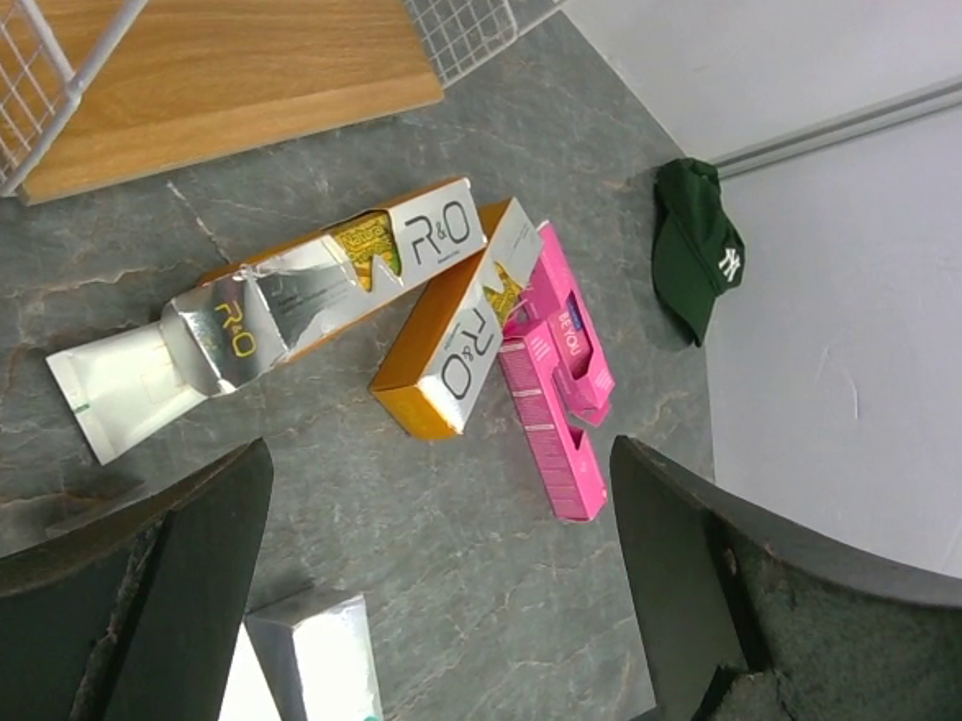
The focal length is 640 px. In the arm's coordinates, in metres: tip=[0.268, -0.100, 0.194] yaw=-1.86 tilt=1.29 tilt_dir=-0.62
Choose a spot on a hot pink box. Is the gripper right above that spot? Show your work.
Hot pink box: pixel (530, 358)
Going straight down, the gripper lands at: (109, 496)
Error right in the picture ≈ 0.272 m
Error up in the picture ≈ 0.115 m
Picture right, in the arm's axes = (cos(yaw), sin(yaw)) = (cos(-1.86), sin(-1.86)) = (-0.285, -0.958)
Picture up, in the arm's axes = (-sin(yaw), cos(yaw)) = (0.958, -0.285)
Move = error right × picture right + error up × picture up = 0.272 × (-0.285, -0.958) + 0.115 × (0.958, -0.285) = (0.033, -0.293) m
Goal = tip + move = (0.268, -0.100) + (0.033, -0.293) = (0.301, -0.393) m
Distance to move = √(0.033² + (-0.293)²) = 0.295 m
Lined up (within 0.02 m)? 0.295 ≥ 0.02, so no
